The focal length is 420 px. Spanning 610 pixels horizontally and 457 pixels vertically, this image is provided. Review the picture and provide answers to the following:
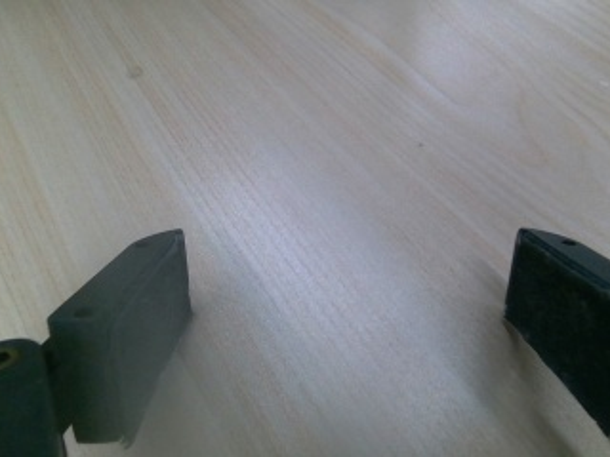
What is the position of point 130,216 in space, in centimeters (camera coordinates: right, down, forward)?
(-5.0, -0.4, 11.9)

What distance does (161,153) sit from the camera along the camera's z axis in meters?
0.130

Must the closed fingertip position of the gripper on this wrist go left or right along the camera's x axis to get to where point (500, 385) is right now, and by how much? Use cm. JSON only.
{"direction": "right", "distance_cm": 3.4}

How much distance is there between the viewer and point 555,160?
12.4 centimetres

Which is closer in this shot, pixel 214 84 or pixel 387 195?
pixel 387 195

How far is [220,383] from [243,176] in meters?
0.059

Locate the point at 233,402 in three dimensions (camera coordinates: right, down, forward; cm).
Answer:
(-1.6, 4.0, 9.4)

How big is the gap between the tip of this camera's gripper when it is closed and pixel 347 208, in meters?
0.013

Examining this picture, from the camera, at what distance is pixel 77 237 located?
0.381 ft

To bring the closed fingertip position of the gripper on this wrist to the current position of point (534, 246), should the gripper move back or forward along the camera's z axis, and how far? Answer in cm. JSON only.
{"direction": "back", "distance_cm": 3.9}

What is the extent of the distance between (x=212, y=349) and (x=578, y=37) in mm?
167

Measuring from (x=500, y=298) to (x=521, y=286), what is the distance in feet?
0.084

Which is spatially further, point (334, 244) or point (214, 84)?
point (214, 84)

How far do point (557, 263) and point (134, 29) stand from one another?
0.163 metres

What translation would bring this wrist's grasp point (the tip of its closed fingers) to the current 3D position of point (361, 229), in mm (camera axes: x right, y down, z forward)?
(5, -6, 2)

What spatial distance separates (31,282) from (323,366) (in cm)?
8.0

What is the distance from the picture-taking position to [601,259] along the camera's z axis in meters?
0.066

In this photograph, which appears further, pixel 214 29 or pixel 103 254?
pixel 214 29

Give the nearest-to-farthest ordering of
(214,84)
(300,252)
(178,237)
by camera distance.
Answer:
(178,237) < (300,252) < (214,84)

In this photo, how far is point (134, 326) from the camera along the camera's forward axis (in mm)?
69

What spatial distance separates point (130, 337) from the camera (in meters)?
0.067

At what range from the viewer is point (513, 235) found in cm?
11.3

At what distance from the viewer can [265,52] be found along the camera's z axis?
0.495 feet

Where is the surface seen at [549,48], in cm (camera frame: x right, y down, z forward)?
(8.9, -6.6, 14.8)

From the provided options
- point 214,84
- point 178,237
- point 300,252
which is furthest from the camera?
point 214,84

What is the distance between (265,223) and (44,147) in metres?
0.077

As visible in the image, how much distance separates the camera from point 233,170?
0.126 m
